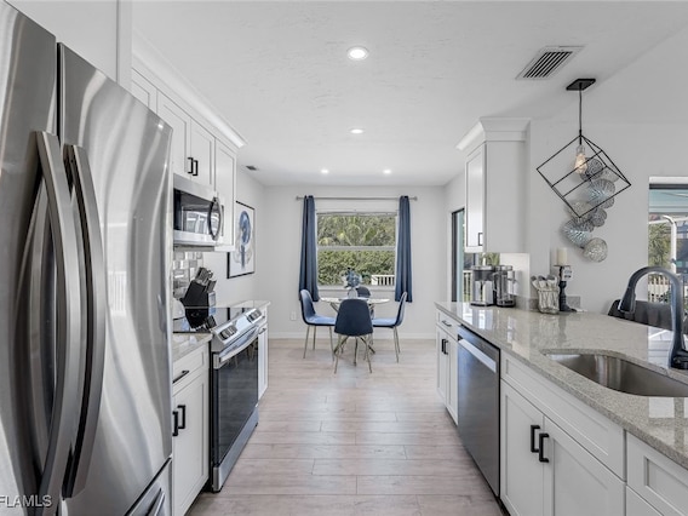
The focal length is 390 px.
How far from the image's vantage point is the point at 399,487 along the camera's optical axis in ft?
7.28

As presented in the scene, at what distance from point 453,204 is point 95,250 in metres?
5.20

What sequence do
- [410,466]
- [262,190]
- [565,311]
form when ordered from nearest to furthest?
1. [410,466]
2. [565,311]
3. [262,190]

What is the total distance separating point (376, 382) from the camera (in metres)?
4.03

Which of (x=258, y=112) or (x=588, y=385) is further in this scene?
(x=258, y=112)

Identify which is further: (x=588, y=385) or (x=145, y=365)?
(x=588, y=385)

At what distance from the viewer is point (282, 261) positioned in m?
6.11

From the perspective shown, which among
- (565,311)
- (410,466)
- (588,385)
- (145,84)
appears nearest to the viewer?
(588,385)

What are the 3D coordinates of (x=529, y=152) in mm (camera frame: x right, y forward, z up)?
(1445, 2984, 822)

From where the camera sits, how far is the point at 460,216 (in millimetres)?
5566

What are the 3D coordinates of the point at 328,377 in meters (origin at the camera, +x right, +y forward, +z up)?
(-0.16, 4.18, -1.27)

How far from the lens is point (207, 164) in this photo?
2913 millimetres

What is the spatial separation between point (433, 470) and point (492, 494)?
0.37 meters

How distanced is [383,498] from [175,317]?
180 cm

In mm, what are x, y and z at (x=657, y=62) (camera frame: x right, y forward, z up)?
(1742, 2115, 1087)

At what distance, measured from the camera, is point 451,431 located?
288 centimetres

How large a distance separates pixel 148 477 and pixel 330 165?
13.0 feet

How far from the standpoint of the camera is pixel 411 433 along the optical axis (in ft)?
9.42

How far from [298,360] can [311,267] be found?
1602 mm

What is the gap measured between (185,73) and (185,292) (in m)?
1.60

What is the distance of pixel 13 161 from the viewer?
2.11 ft

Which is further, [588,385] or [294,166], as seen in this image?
[294,166]

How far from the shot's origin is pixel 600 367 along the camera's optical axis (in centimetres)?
175
